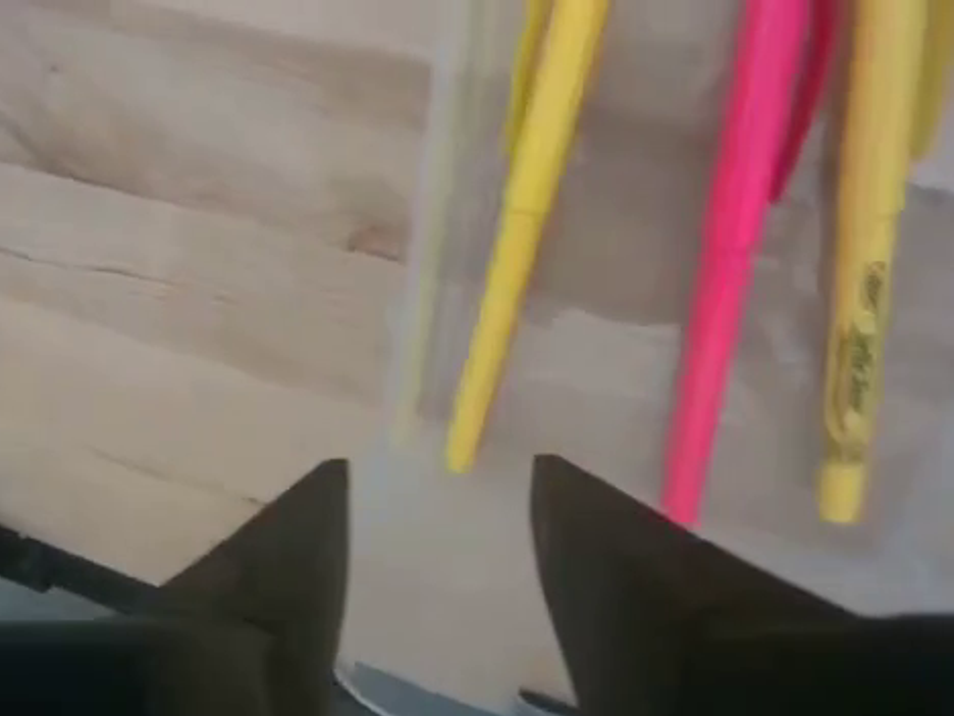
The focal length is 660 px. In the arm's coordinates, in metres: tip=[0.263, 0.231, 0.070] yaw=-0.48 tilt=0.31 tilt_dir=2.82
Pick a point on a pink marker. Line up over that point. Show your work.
Pink marker: at (761, 121)
Going straight down, the gripper lands at: (504, 343)
Gap right in the picture: about 0.048 m
Gap up in the picture: about 0.054 m
Picture right, in the arm's axes = (cos(yaw), sin(yaw)) = (cos(-0.48), sin(-0.48)) = (0.887, -0.462)
Picture up, in the arm's axes = (-sin(yaw), cos(yaw)) = (0.462, 0.887)
Move = gap right * picture right + gap up * picture up = 0.048 * (0.887, -0.462) + 0.054 * (0.462, 0.887) = (0.068, 0.026) m
Target = tip + move = (0.263, 0.231) + (0.068, 0.026) = (0.331, 0.257) m
Length of the move = sqrt(0.068^2 + 0.026^2) = 0.073 m
Lined up already (within 0.02 m)? 0.073 >= 0.02, so no
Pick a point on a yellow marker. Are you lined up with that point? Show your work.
Yellow marker: at (575, 31)
Going straight down, the gripper lands at: (504, 343)
Gap right in the picture: about 0.010 m
Gap up in the picture: about 0.071 m
Picture right, in the arm's axes = (cos(yaw), sin(yaw)) = (cos(-0.48), sin(-0.48)) = (0.887, -0.462)
Picture up, in the arm's axes = (-sin(yaw), cos(yaw)) = (0.462, 0.887)
Move = gap right * picture right + gap up * picture up = 0.010 * (0.887, -0.462) + 0.071 * (0.462, 0.887) = (0.042, 0.058) m
Target = tip + move = (0.263, 0.231) + (0.042, 0.058) = (0.305, 0.289) m
Length of the move = sqrt(0.042^2 + 0.058^2) = 0.072 m
Lined up (within 0.02 m)? 0.072 >= 0.02, so no
